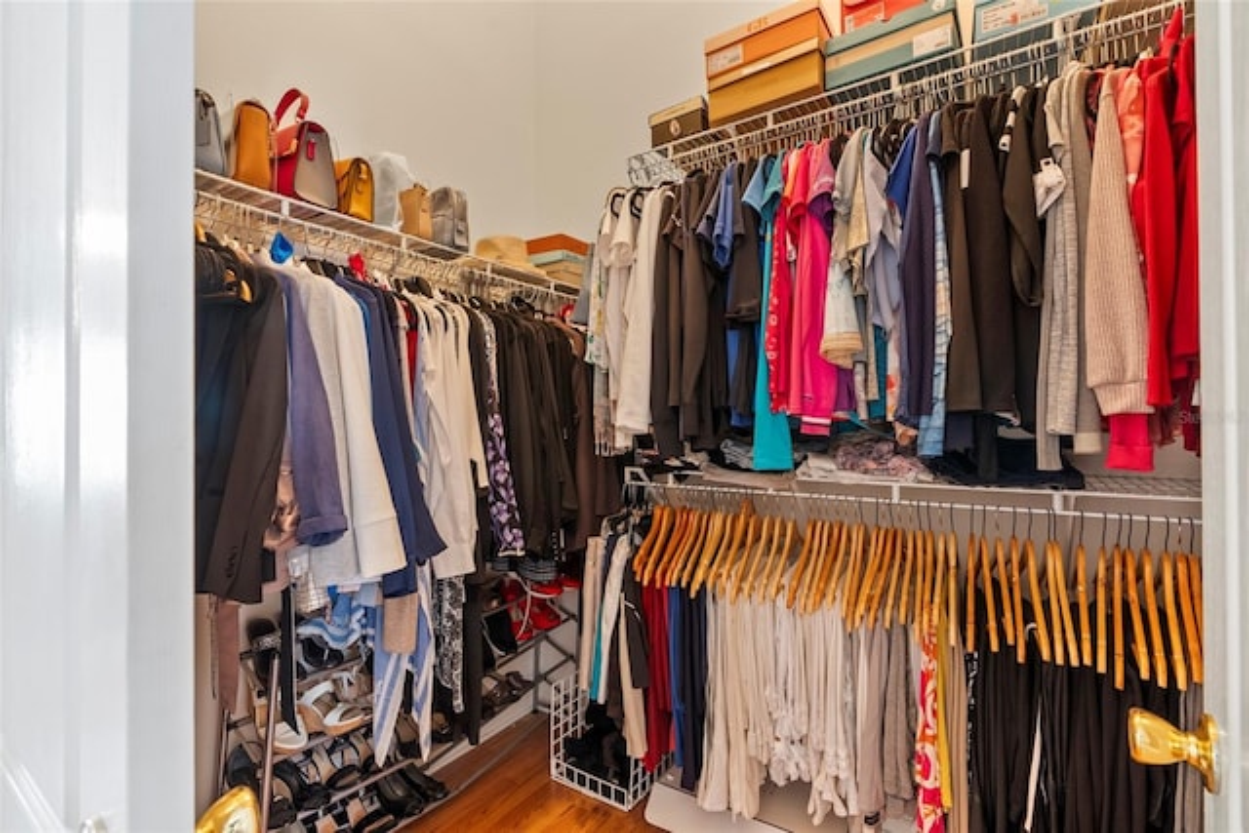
As far as I can tell, the handbag at <303, 157> is 1.67 metres from the camera.
As far as I can tell, the wooden hanger at <1119, 617> is 1.34 metres from the camera.
As far as I can tell, the red garment at <1187, 244> is 1.10 metres from the camera.
As far as I can tell, the wire storage basket is 2.02 metres from the camera.
As far as I can tell, pixel <1171, 463> is 1.54 metres from the camera.
As far as I can tell, pixel <1045, 693> is 1.37 metres from the camera.
Along the camera's viewing axis, pixel <678, 385> is 1.55 metres out.
The segment joining the handbag at <303, 157> and the red garment at <1187, 244> has a length of 1.76 metres.
